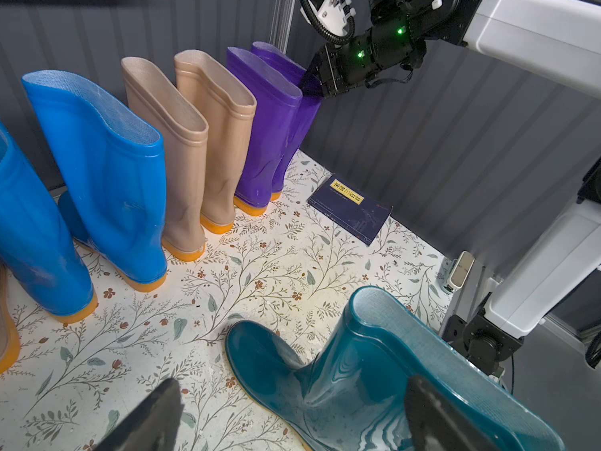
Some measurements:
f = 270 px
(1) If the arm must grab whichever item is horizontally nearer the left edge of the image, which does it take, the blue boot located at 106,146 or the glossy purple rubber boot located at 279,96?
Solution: The blue boot
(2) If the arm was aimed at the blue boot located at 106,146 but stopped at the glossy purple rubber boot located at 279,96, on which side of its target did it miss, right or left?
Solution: Right
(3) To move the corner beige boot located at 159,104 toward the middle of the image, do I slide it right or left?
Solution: Right
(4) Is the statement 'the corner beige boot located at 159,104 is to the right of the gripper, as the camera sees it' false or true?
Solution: False
